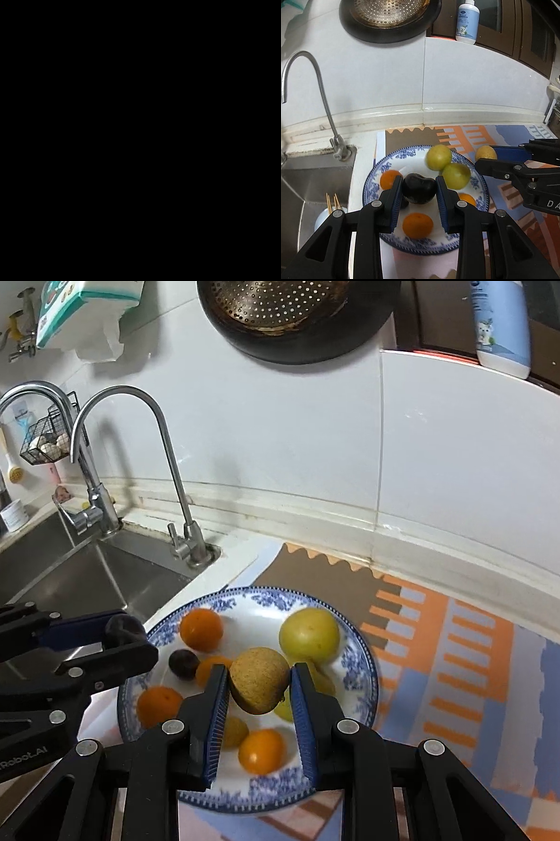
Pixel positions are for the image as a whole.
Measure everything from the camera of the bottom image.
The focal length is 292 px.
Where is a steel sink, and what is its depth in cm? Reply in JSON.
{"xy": [89, 576], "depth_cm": 45.2}
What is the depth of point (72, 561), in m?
0.494
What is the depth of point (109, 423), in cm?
47.4
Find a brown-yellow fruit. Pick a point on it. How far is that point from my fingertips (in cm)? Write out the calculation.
Where the fingertips would meet: pixel (261, 673), depth ≈ 12.9 cm
Brown-yellow fruit: pixel (258, 679), depth ≈ 11.1 cm
Forward = object depth - fingertip depth = 11.1 - 12.9 = -1.8 cm
Right of the fingertips ≈ -0.1 cm
Down from the fingertips ≈ -0.3 cm
Distance = sqrt(forward^2 + right^2 + down^2) = sqrt((-1.8)^2 + (-0.1)^2 + (-0.3)^2) = 1.8 cm
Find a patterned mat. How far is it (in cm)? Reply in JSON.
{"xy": [491, 670], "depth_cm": 20.3}
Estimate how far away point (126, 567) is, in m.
0.436
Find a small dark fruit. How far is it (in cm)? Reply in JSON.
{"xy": [183, 659], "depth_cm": 23.6}
